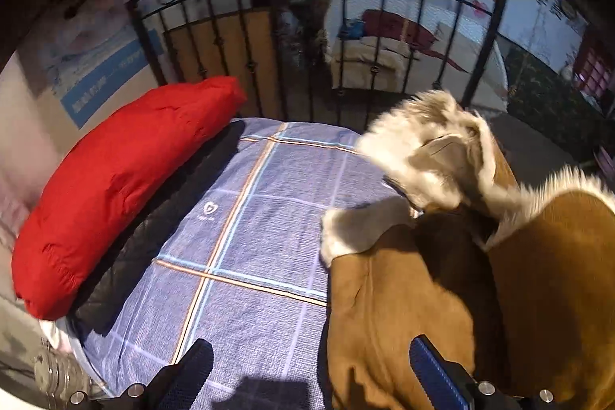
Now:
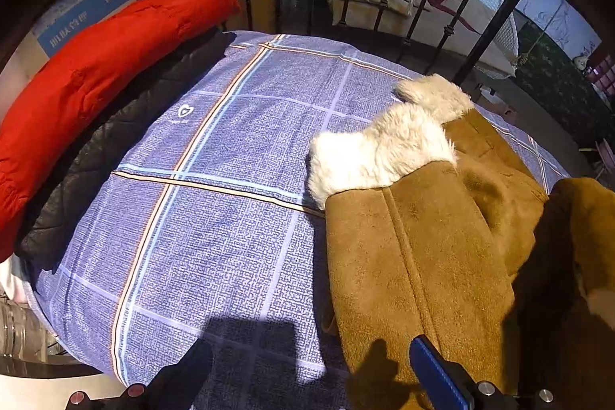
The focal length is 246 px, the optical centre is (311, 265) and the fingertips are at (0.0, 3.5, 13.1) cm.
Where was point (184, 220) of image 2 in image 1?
[219, 308]
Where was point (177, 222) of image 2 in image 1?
[214, 309]
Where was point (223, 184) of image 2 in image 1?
[248, 280]
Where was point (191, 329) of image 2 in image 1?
[229, 390]
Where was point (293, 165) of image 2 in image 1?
[301, 263]
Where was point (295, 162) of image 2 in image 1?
[303, 260]
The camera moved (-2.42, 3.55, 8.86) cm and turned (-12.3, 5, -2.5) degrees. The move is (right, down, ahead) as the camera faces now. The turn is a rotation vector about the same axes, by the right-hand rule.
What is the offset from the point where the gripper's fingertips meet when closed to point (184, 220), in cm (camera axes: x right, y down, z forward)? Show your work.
In image 1: (219, 308)
Lens distortion: too large to triangulate
Estimated depth ≈ 24.7 cm
Right of the camera ≈ -14.3 cm
Down from the camera ≈ -5.1 cm
From the fingertips = (right, down, depth) - fingertips = (-14.3, -5.1, 24.7) - (0.0, 3.5, 13.1) = (-14.3, -8.6, 11.6) cm
Is that point where the fingertips would close? no
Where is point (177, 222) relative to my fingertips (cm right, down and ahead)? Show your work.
In image 1: (214, 309)
Lens distortion: too large to triangulate
Estimated depth ≈ 24.5 cm
Right of the camera ≈ -15.1 cm
Down from the camera ≈ -4.8 cm
From the fingertips = (right, down, depth) - fingertips = (-15.1, -4.8, 24.5) - (0.0, 3.5, 13.1) = (-15.1, -8.3, 11.4) cm
Is that point where the fingertips would close? no
